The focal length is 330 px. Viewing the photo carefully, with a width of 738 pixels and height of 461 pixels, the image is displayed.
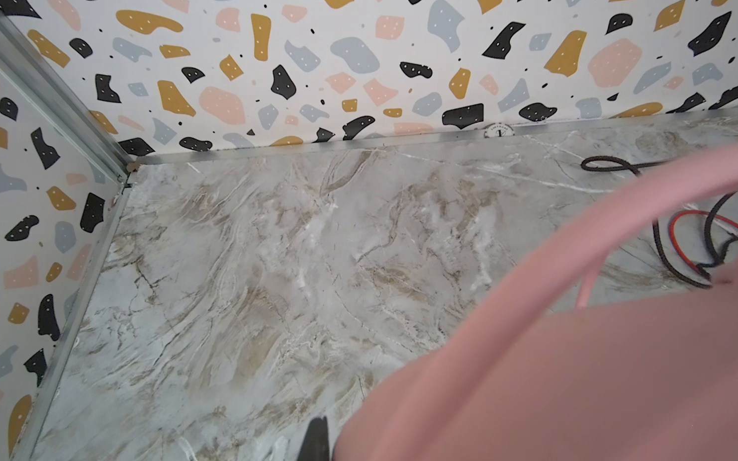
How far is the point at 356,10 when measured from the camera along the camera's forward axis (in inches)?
14.82

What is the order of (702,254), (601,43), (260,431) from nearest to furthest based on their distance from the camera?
(260,431) → (702,254) → (601,43)

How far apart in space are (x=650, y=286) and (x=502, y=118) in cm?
26.4

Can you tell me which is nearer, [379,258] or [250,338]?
[250,338]

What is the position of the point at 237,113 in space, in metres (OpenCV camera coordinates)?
(-0.186, -0.152, 0.466)

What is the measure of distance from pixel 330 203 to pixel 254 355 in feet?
0.63

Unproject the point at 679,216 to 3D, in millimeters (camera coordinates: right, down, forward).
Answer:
(337, -13, 397)

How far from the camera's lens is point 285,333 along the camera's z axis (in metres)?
0.35

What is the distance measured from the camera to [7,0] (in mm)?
337

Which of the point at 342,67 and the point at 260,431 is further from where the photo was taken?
the point at 342,67

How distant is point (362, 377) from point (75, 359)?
32.0 centimetres

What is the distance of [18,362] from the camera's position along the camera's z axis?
0.35 metres

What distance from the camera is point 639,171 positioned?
43.2 centimetres

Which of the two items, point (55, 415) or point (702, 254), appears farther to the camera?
point (702, 254)

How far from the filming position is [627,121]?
0.49 m

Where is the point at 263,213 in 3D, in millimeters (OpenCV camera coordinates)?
(-139, -19, 428)

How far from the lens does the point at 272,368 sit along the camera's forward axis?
13.00 inches

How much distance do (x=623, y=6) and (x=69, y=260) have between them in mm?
730

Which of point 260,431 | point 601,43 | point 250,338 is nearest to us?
point 260,431

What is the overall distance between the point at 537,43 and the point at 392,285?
31.6 cm

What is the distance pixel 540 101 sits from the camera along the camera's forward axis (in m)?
0.48

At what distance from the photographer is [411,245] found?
0.40 m

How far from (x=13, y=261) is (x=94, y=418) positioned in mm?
205
